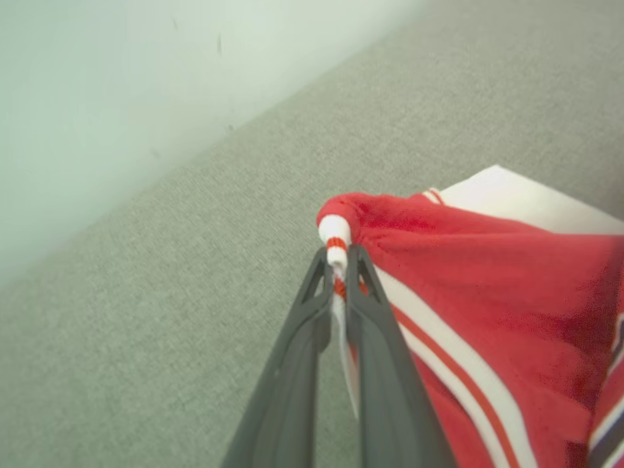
Which is at a greater distance from the camera, the point at (84, 25) or the point at (459, 149)?
The point at (84, 25)
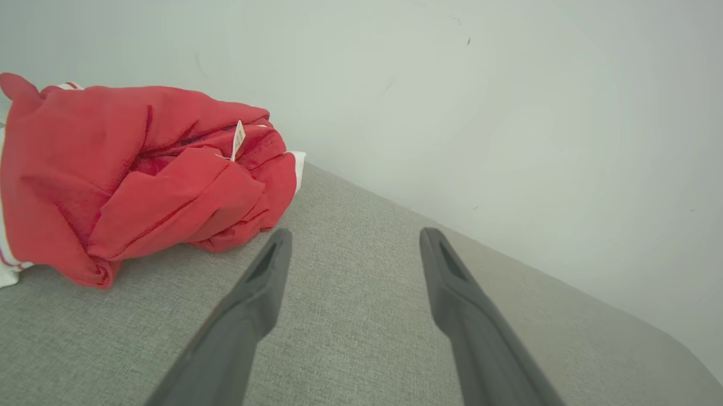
Which is at a greater distance from the camera, the point at (544, 135) or the point at (667, 322)?
The point at (667, 322)
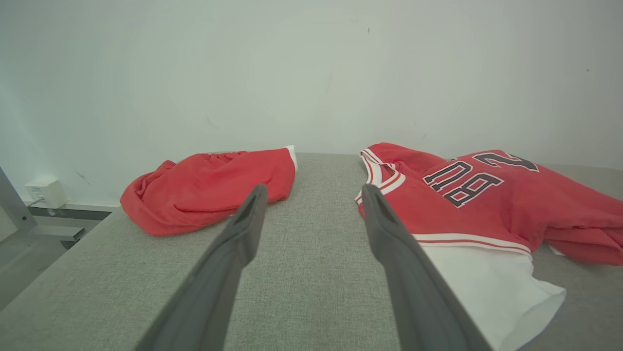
Which is at a greater distance from the camera, the point at (129, 278) or the point at (418, 33)?
The point at (418, 33)
